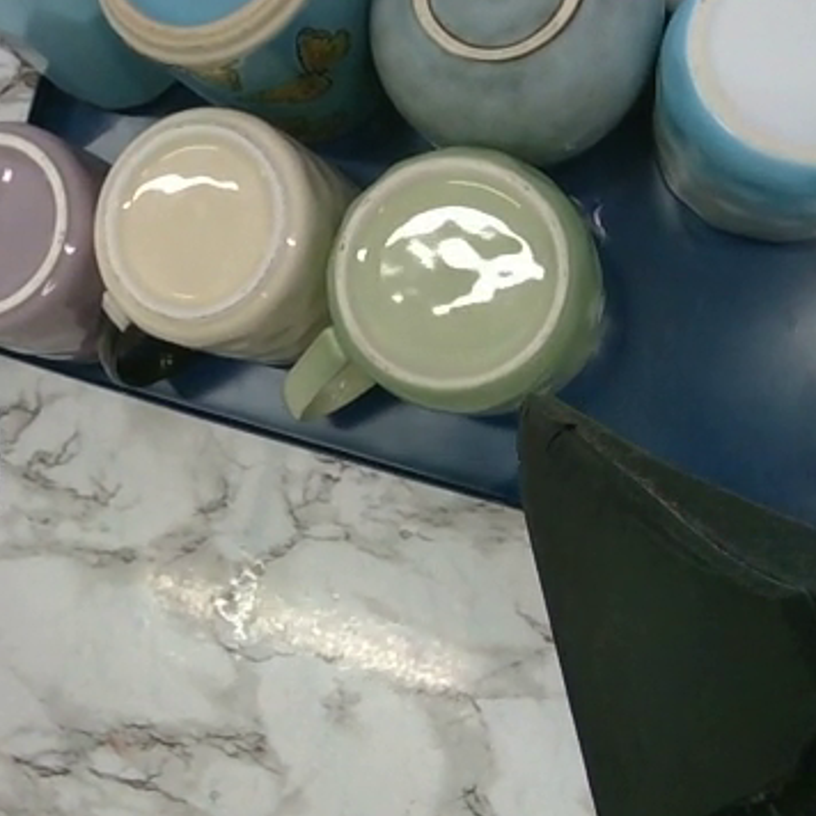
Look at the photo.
open gripper how much for the green mug @ <464, 262>?
a. 0.051 meters
b. 0.138 meters
c. 0.084 meters
Answer: c
In terms of distance to the camera, which is greater: the lilac mug @ <1, 271> or the green mug @ <464, 262>?
a. the lilac mug
b. the green mug
Answer: a
I want to know how far the cream mug @ <221, 214> is from the camera.
a. 0.158 meters
b. 1.126 meters
c. 0.305 meters
d. 0.586 meters
Answer: c
What's the 3D distance the cream mug @ <221, 214> to the dark blue tray @ <739, 363>?
a. 0.193 meters
b. 0.116 meters
c. 0.322 meters
d. 0.537 meters
Answer: a
